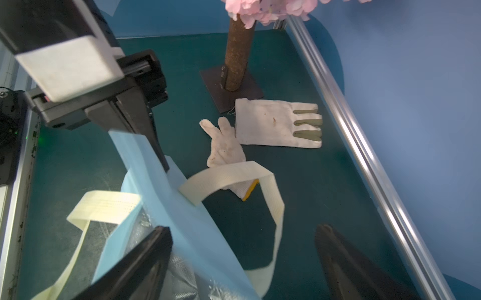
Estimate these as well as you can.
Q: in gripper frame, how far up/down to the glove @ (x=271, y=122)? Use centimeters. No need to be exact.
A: 7 cm down
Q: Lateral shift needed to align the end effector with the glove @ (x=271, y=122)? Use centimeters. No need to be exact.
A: 8 cm right
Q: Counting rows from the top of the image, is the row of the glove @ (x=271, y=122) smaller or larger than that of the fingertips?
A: smaller
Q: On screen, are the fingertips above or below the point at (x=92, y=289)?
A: above
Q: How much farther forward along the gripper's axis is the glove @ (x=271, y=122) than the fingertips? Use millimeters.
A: 371 mm
